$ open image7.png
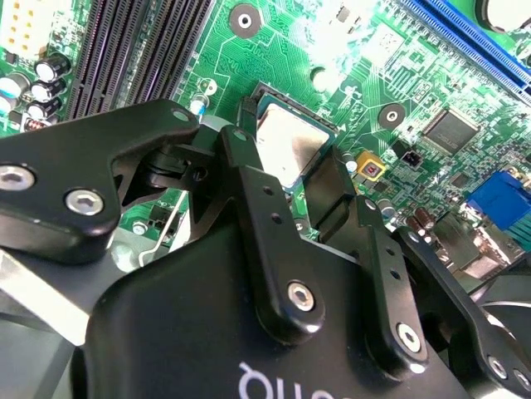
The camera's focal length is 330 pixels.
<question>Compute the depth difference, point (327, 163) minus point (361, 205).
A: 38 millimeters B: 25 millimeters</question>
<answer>B</answer>
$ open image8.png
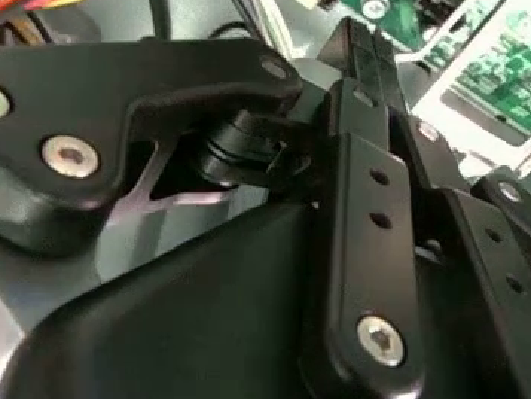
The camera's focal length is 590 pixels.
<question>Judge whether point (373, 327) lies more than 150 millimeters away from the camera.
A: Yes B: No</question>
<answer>B</answer>
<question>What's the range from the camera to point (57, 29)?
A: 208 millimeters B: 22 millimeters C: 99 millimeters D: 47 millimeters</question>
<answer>A</answer>
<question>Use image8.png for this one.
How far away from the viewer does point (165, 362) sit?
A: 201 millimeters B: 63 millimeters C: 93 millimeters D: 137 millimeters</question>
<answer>B</answer>
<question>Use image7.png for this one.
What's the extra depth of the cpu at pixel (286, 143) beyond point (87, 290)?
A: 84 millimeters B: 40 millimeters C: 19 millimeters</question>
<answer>A</answer>
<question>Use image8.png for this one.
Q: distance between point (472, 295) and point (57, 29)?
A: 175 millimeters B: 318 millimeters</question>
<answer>A</answer>
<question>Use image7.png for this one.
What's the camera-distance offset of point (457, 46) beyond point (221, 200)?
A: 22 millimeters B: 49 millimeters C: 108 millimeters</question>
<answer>A</answer>
